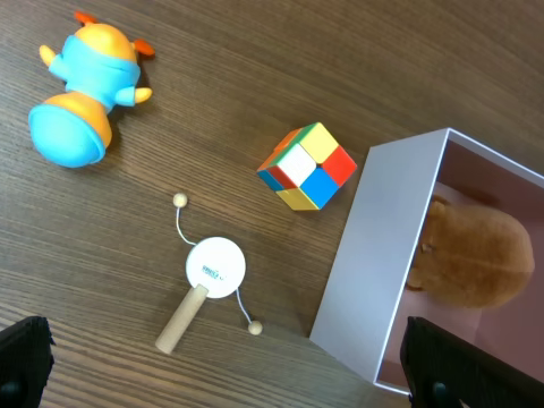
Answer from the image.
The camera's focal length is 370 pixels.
**Horizontally, is the short wooden handle to the left or right of the gripper in the frame?**
Left.

**Versus the brown plush, is the short wooden handle further right or further left in the image?**
Left.

**Say the robot moves its gripper 240 millimetres forward in the direction it's pointing. Would the fingertips end up past where they'd be level with the short wooden handle? Answer yes or no.**
Yes.

